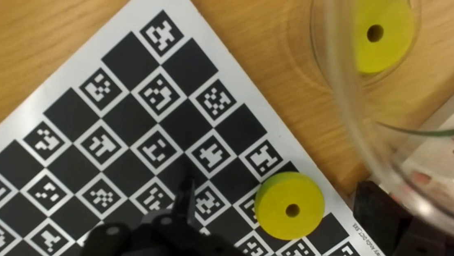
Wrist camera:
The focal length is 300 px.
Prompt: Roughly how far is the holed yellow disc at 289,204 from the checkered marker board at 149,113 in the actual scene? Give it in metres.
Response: Roughly 0.09 m.

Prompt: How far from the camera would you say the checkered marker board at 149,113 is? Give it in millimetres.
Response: It's roughly 150 mm from the lens.

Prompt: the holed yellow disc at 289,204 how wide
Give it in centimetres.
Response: That'd be about 4 cm.

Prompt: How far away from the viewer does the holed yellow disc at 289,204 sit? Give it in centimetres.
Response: It's 16 cm away.

